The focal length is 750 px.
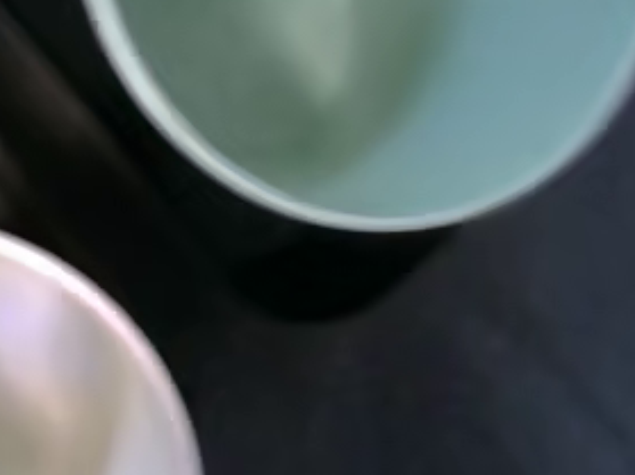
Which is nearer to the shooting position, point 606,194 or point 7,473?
point 7,473

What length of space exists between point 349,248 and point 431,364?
0.117 ft

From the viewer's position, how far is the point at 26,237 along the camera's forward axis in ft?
0.511

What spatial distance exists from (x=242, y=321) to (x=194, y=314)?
0.011 meters

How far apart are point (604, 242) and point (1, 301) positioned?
145 mm

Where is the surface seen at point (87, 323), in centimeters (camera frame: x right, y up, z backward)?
(-4.9, -1.9, -15.5)

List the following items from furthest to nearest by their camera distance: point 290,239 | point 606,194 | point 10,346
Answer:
point 606,194
point 290,239
point 10,346

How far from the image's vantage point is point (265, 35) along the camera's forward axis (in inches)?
6.59

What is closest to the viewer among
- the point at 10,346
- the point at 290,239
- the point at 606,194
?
the point at 10,346

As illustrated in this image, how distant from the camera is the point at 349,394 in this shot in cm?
18.4

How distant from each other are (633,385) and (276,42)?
126 mm

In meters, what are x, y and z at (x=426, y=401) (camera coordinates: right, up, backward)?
(0.026, -0.040, -0.190)

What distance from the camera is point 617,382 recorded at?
0.205m

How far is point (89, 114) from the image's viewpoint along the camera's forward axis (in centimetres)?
16.0

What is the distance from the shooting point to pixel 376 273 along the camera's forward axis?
7.23 inches

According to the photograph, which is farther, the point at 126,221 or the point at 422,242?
the point at 422,242

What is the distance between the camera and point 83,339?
15.6cm

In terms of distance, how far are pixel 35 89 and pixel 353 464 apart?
0.383 feet

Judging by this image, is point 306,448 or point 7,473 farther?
point 306,448

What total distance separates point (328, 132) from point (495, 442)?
9.0cm

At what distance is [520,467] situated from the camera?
200 mm

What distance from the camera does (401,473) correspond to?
19.1 cm

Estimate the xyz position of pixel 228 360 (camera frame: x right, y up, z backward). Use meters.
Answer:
(-0.021, -0.029, -0.174)
